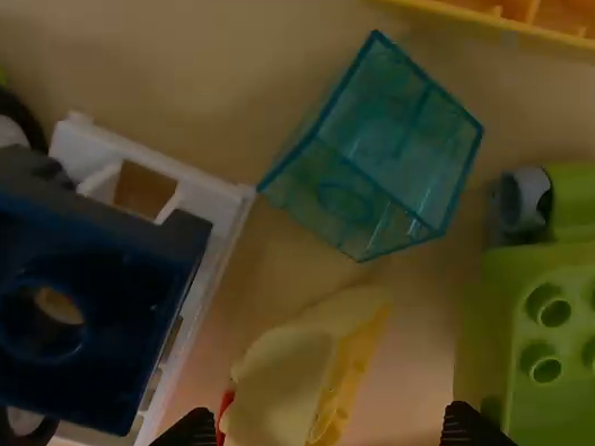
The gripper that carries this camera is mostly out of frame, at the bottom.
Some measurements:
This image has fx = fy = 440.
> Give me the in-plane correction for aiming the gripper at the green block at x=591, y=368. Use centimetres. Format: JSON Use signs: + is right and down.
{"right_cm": 5.6, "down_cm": -1.2}
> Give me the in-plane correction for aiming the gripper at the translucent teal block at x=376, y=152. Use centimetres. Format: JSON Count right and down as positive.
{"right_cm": 0.9, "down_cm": -5.6}
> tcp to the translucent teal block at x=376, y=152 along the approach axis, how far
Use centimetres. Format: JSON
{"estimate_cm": 1.6}
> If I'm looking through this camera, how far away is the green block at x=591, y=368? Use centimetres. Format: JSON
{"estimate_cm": 9.4}
